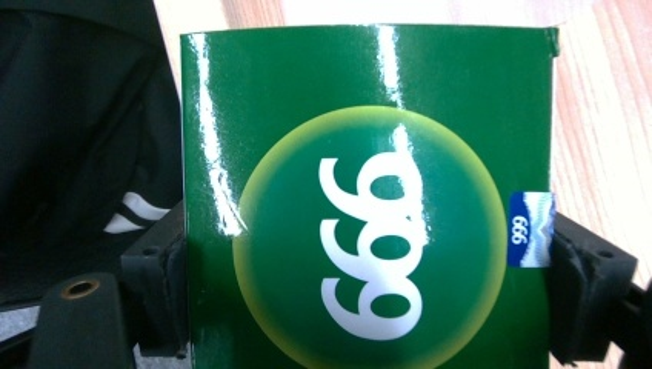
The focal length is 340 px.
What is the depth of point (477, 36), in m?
0.07
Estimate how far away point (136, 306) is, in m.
0.07
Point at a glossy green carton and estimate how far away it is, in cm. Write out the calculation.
Location: (368, 128)
Edge pixels: (187, 195), (547, 197)
Size in the image = sqrt((547 - 187)**2 + (197 - 195)**2) = 360 px
True size ~ 7.4 cm
Distance = focal length * true size / size in the image = 340 * 7.4 / 360 = 7.0 cm
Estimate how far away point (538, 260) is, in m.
0.07
